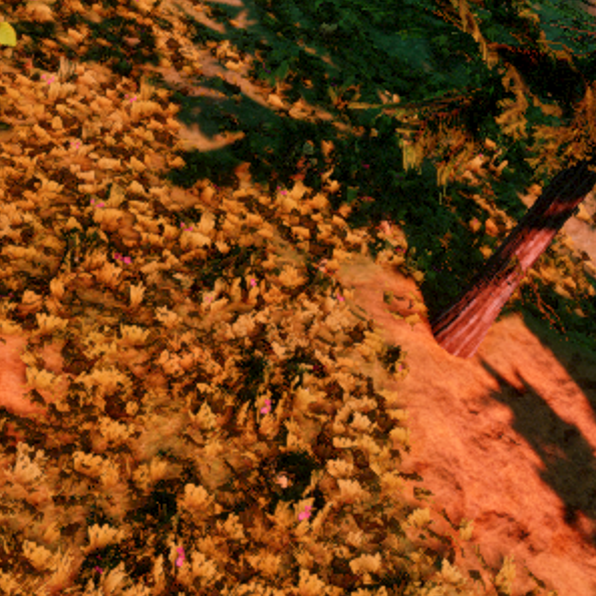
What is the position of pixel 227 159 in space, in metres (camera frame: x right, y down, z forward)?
(-1.08, -2.22, 10.13)

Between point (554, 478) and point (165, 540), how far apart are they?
173 inches

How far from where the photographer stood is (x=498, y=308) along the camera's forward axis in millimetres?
8048

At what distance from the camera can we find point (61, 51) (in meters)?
10.5

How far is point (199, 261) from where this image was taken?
27.3ft

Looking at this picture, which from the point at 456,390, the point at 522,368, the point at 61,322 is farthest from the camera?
the point at 522,368

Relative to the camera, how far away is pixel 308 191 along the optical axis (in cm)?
1012

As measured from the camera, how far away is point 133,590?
18.2 ft

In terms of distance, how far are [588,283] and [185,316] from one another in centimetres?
691

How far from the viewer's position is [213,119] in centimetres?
1041

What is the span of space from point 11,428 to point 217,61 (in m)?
7.77

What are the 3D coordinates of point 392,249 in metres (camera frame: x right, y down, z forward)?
(1.40, -0.73, 9.29)

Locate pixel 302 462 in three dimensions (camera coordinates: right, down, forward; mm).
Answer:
(92, 1526, 6728)

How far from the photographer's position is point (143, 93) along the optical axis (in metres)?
10.2

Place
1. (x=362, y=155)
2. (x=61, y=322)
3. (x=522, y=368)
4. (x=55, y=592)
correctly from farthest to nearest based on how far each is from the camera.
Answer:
(x=362, y=155)
(x=522, y=368)
(x=61, y=322)
(x=55, y=592)

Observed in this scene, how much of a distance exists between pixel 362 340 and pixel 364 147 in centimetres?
458

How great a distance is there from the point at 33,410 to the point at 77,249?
2000 millimetres

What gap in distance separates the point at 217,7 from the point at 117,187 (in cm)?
622

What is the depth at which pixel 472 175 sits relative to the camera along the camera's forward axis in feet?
36.5

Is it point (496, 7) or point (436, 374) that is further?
point (436, 374)

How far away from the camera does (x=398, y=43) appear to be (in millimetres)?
13499

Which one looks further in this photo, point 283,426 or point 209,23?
point 209,23

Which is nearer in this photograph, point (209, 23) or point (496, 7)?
point (496, 7)
